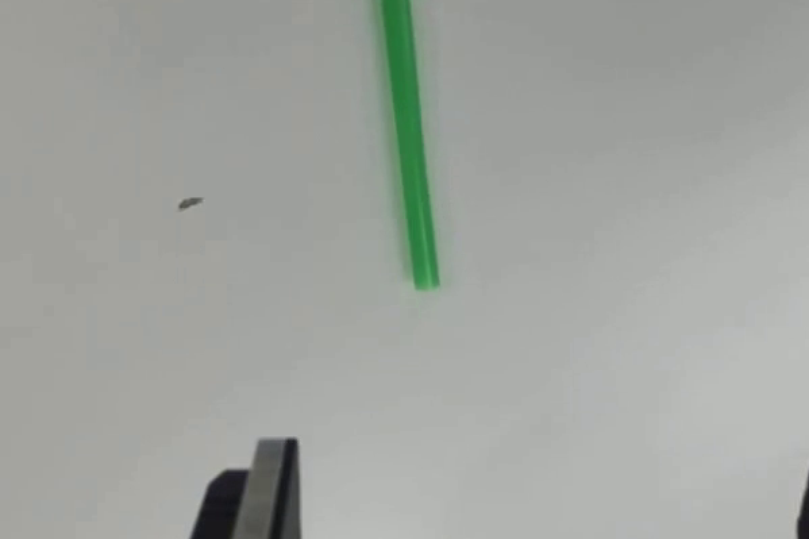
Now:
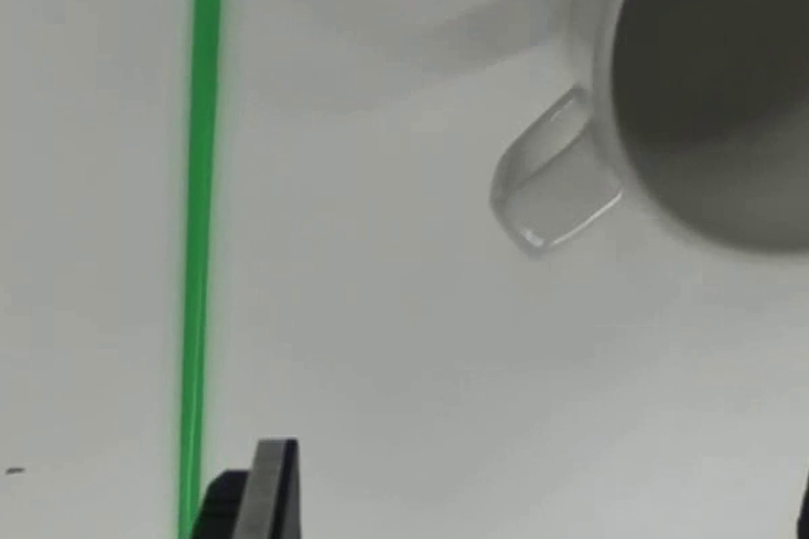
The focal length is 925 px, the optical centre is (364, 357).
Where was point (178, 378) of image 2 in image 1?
[378, 5]
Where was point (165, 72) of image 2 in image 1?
out of view
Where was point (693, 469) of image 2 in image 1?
out of view
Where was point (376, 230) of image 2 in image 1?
out of view
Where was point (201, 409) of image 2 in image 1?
[414, 46]
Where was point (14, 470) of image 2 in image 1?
[188, 202]
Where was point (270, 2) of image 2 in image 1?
out of view
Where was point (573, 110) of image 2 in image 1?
out of view
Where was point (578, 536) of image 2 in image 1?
out of view
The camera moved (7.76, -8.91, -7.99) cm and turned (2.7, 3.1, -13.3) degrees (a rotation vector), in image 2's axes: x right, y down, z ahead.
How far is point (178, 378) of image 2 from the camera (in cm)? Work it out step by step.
Same point in image 1: (378, 5)
Lens distortion: small
With the camera's turn undone = (378, 5) rotated by (-2.7, -3.1, 13.3) degrees = (403, 61)
Shift in y = 61 - 378 = -317 px
Pixels from centre = 61 - 357 = -296 px
Depth = (focal length * move down - pixels from centre * move ahead) / shift = (925 * (-8.91) - (-296) * (-7.99)) / (-317) = (-8241.75 - 2365.04) / (-317) = -10606.79 / (-317) = 33.5 cm
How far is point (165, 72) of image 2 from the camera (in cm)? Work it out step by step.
Same point in image 1: out of view, so can't triangulate
Estimated depth: about 28.9 cm
